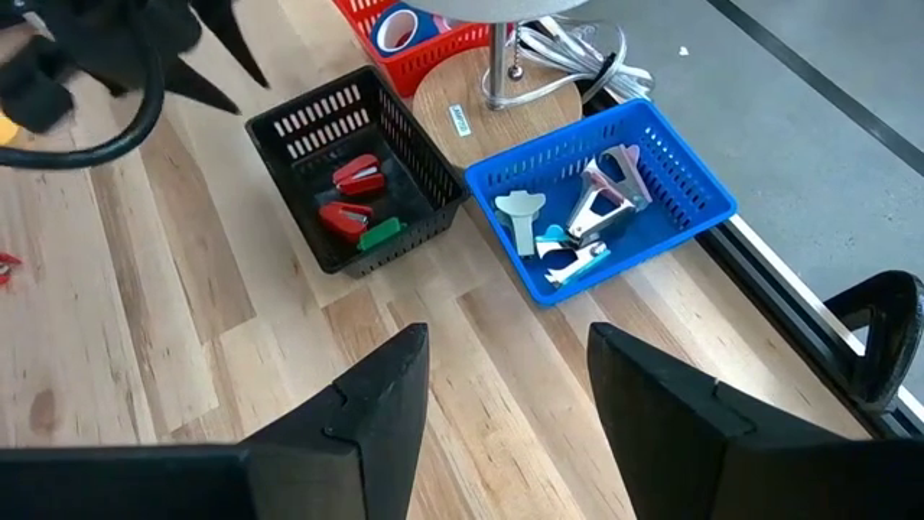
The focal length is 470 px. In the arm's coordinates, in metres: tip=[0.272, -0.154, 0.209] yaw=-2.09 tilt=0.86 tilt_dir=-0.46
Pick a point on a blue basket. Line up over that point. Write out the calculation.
Blue basket: pixel (599, 195)
Where the gripper would land: (506, 450)
Offset right in the picture ≈ 0.078 m
Offset up in the picture ≈ 0.185 m
Picture right, in the arm's axes = (cos(yaw), sin(yaw)) = (cos(-2.09), sin(-2.09)) = (-0.496, -0.868)
Picture up, in the arm's axes = (-sin(yaw), cos(yaw)) = (0.868, -0.496)
Move = offset right · picture right + offset up · picture up = 0.078 · (-0.496, -0.868) + 0.185 · (0.868, -0.496) = (0.122, -0.159) m
Target = tip + move = (0.272, -0.154) + (0.122, -0.159) = (0.394, -0.313) m
Length of the move = √(0.122² + (-0.159)²) = 0.200 m
Lined up before moving (within 0.02 m)? 0.200 ≥ 0.02, so no
